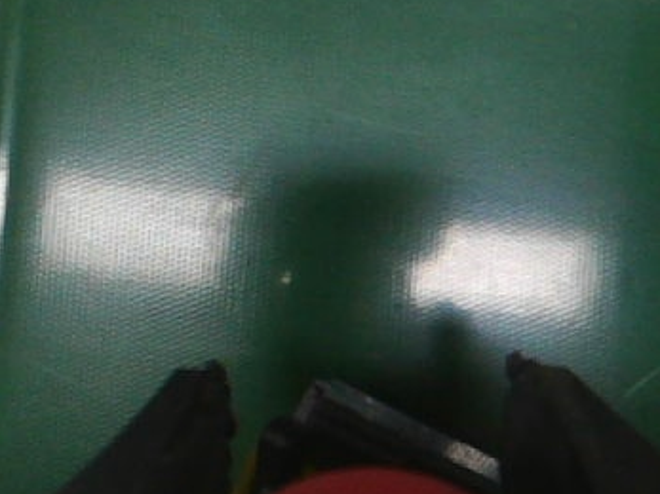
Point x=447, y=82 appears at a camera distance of 169 millimetres.
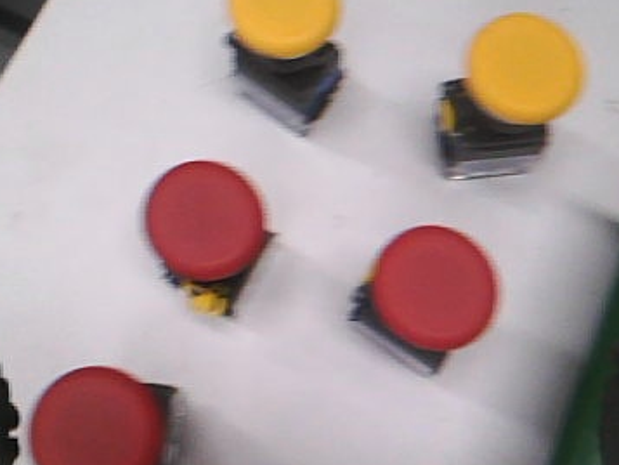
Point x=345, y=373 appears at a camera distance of 321 millimetres.
